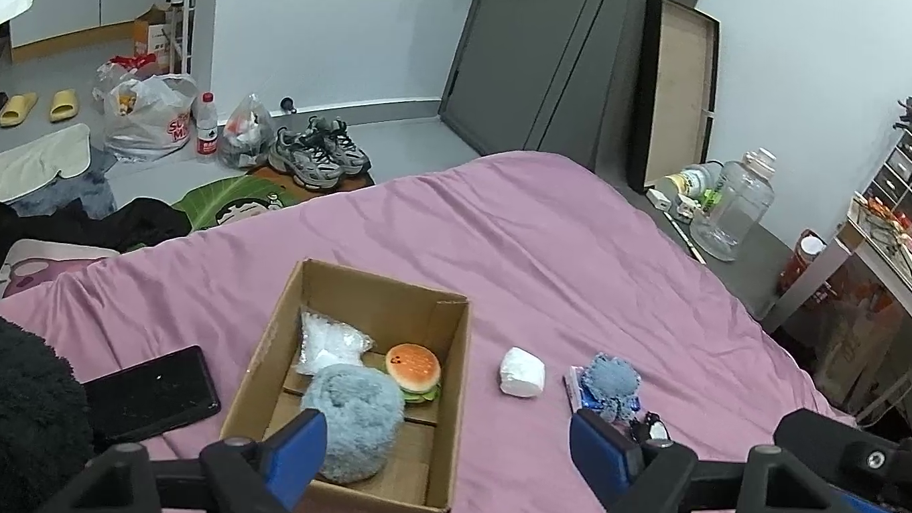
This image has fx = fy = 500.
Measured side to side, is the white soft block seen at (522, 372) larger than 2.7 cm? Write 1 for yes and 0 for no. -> 1
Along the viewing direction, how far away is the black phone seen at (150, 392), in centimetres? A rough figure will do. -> 38 cm from the camera.
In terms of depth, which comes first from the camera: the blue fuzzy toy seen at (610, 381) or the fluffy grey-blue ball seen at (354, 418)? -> I'd say the fluffy grey-blue ball.
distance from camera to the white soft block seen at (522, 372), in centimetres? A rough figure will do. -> Estimated at 48 cm.
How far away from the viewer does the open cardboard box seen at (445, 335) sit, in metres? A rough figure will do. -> Close to 0.46 m.
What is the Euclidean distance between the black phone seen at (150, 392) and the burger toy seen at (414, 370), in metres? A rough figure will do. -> About 0.24 m.
